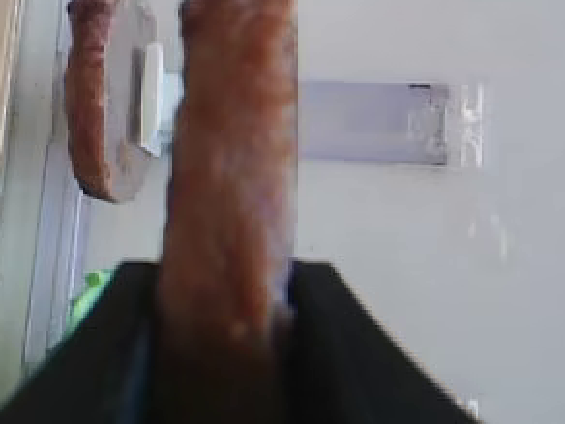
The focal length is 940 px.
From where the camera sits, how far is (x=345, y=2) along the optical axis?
401 millimetres

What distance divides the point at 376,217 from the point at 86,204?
12.3 centimetres

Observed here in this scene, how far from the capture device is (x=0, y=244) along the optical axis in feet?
1.320

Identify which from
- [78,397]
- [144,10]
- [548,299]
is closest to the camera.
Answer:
[78,397]

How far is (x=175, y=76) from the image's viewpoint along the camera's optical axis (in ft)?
1.205

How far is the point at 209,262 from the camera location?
0.098 m

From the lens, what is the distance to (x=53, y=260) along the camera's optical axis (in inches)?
15.80

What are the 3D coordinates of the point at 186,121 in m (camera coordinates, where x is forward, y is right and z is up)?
(0.103, -0.011, 0.010)

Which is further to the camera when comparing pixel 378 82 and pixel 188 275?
pixel 378 82

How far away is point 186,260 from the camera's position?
9.9 centimetres

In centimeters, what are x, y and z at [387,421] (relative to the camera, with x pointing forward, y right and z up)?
(8.3, 0.9, -1.8)

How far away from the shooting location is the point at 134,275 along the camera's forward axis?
0.371 feet

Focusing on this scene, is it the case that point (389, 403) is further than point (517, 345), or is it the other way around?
point (517, 345)

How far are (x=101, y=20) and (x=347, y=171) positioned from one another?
5.13 inches

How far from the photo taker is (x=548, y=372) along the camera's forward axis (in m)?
0.383

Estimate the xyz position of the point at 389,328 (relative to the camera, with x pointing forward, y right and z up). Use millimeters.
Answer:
(389, 43, -46)

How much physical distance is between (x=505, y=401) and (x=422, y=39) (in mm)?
149

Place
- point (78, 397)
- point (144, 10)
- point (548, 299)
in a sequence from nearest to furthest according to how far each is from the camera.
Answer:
1. point (78, 397)
2. point (144, 10)
3. point (548, 299)

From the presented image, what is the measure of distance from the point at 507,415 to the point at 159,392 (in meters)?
0.302

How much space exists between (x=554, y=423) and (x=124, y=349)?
12.49 inches

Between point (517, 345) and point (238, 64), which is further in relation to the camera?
point (517, 345)

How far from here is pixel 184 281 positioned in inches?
3.89
